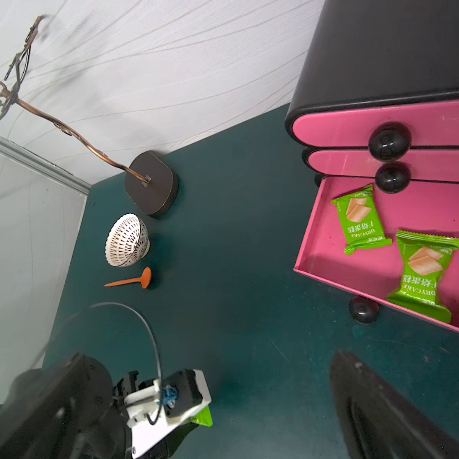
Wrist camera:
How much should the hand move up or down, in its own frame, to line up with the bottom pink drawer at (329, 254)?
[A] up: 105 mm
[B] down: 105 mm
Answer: B
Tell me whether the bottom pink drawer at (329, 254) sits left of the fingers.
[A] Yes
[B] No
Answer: B
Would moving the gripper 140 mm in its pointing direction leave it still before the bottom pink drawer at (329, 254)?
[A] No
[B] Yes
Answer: B
